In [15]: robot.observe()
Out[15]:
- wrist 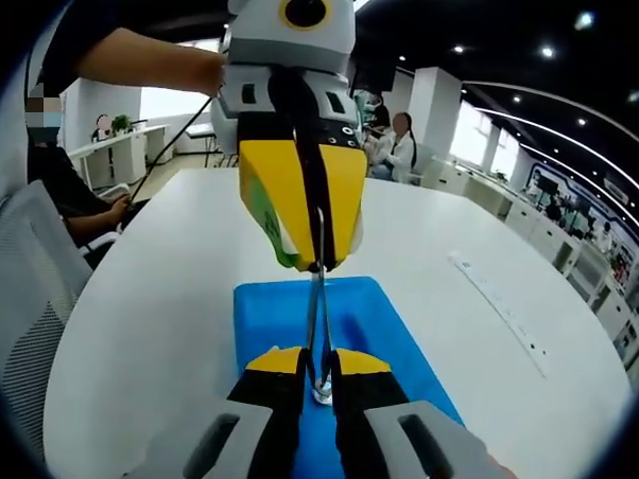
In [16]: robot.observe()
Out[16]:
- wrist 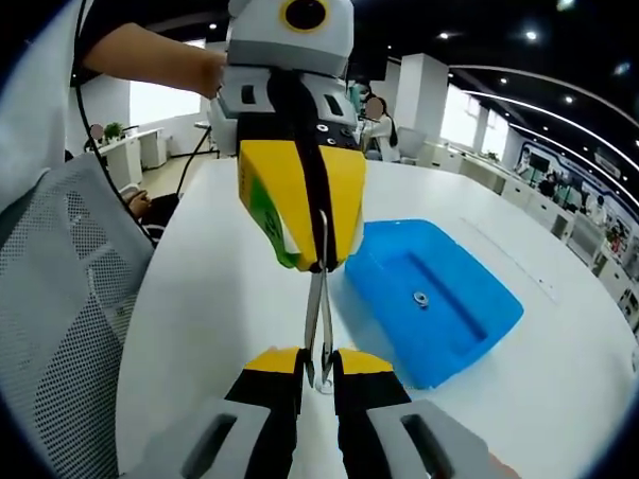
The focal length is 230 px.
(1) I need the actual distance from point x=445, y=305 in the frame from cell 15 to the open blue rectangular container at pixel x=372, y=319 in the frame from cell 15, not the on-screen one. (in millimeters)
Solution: 135 millimeters
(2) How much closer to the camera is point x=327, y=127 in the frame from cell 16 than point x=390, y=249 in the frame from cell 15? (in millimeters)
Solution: 252 millimeters
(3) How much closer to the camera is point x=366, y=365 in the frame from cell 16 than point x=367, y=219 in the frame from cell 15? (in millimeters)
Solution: 351 millimeters
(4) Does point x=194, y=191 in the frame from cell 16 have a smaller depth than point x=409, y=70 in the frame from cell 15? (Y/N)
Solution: Y
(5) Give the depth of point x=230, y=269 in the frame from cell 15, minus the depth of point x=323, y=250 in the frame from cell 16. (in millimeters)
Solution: 170 millimeters
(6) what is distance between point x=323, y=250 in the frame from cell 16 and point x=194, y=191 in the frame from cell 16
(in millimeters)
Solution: 418 millimeters
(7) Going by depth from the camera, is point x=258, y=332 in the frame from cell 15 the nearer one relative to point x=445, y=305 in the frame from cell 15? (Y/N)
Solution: Y
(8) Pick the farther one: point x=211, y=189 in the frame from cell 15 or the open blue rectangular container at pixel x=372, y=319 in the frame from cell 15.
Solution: point x=211, y=189 in the frame from cell 15
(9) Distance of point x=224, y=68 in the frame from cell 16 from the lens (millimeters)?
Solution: 99 millimeters
